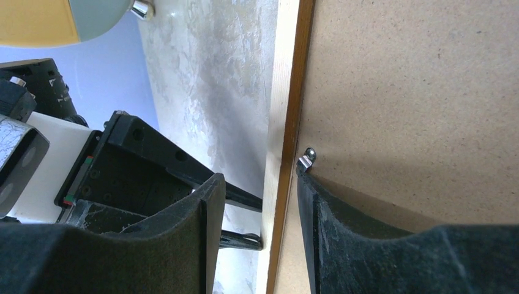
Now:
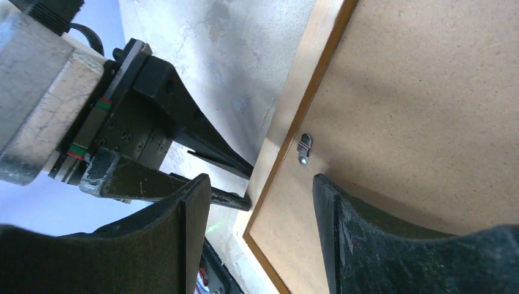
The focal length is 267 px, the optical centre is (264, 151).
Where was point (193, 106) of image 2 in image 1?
moved
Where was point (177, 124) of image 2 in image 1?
moved
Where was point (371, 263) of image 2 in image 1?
on the gripper
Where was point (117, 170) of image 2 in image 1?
moved
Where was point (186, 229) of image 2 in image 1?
on the gripper
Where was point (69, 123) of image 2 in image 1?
moved
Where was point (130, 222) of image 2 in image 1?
on the gripper
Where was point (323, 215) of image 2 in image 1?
on the gripper
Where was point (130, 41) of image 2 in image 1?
moved
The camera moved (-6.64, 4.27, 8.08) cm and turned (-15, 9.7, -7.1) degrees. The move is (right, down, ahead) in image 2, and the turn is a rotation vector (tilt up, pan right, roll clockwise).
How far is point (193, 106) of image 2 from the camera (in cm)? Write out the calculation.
Same point in image 1: it moved, so can't triangulate
Depth by eye ≈ 15.6 cm
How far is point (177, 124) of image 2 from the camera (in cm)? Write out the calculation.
Same point in image 1: it moved, so can't triangulate
Depth by eye ≈ 15.4 cm
